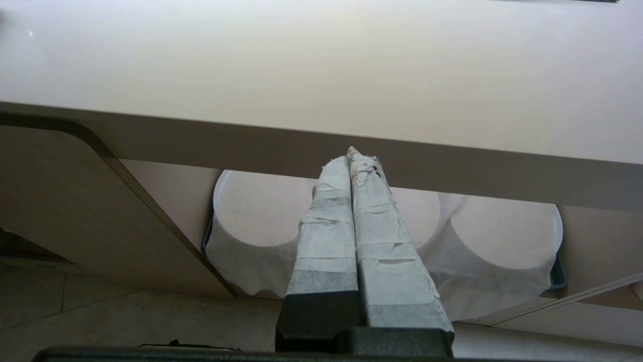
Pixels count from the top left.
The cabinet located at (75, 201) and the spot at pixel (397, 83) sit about 51 centimeters from each other.
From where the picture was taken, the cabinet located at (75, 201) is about 49 centimeters away.
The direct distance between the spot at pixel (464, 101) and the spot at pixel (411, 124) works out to 7 centimeters.
